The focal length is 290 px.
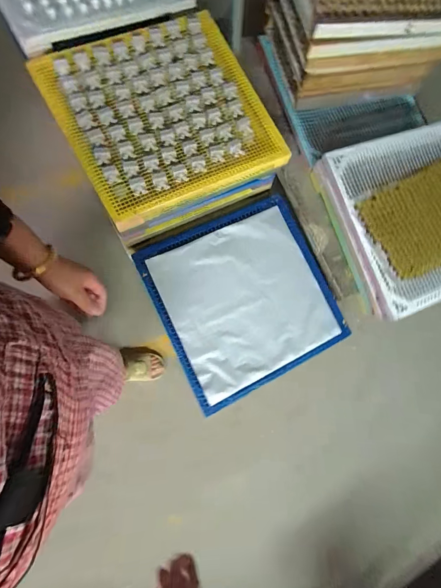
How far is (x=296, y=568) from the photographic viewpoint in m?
1.24

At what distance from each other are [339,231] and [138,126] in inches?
30.19

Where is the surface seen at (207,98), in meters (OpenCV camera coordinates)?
(-0.039, -0.659, 0.978)

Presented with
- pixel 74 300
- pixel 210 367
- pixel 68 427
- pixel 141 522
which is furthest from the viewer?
pixel 141 522

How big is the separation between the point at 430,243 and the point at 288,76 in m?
0.83

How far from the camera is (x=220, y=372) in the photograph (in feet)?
3.31

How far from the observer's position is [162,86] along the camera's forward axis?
3.211 feet

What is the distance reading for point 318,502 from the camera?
4.345 ft

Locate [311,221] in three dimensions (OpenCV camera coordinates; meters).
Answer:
(0.367, -0.291, 1.125)

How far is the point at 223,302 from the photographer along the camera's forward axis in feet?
3.46

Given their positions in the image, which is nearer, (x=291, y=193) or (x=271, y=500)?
(x=291, y=193)

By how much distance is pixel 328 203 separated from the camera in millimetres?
1054

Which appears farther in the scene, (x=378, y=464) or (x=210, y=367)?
(x=378, y=464)

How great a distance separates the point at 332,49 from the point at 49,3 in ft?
3.08

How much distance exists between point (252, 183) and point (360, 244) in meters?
0.45

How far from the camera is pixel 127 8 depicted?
103.3 cm

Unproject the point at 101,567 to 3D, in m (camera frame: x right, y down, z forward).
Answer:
(-0.409, 0.962, 1.077)

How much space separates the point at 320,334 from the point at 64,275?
0.86 meters

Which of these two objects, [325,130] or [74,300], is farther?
[325,130]

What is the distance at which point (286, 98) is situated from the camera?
1.18 m

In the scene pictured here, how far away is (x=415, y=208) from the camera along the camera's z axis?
3.210 feet

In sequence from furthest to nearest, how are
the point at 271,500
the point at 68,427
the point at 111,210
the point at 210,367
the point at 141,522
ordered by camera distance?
1. the point at 271,500
2. the point at 141,522
3. the point at 210,367
4. the point at 111,210
5. the point at 68,427

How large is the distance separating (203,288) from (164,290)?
136 mm
